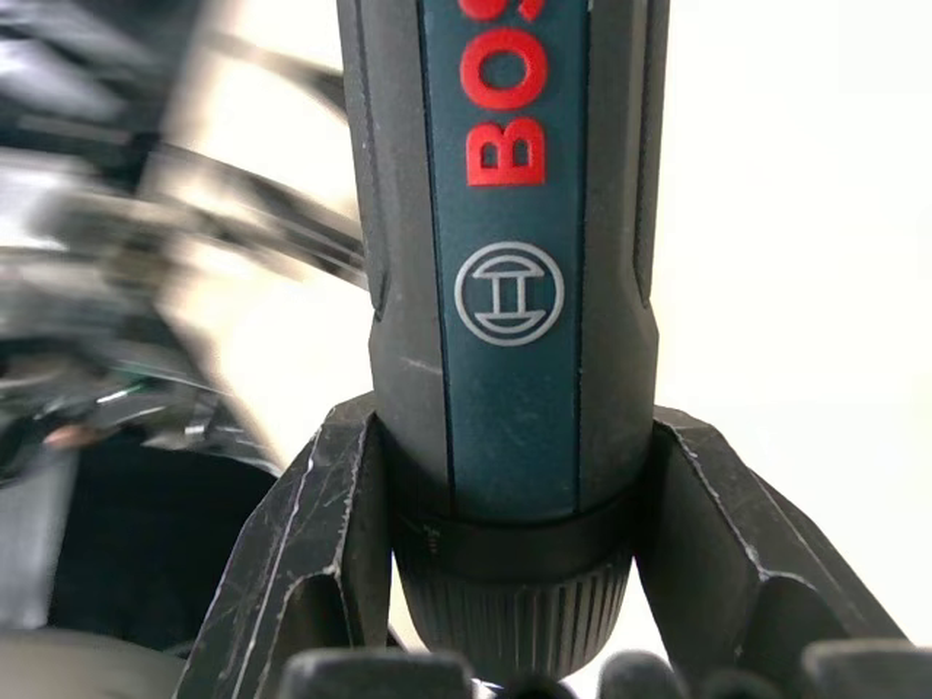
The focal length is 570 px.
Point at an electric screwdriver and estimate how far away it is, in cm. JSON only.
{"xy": [506, 115], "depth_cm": 5.9}
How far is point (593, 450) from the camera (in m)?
0.069
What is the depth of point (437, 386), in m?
0.067
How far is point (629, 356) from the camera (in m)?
0.068
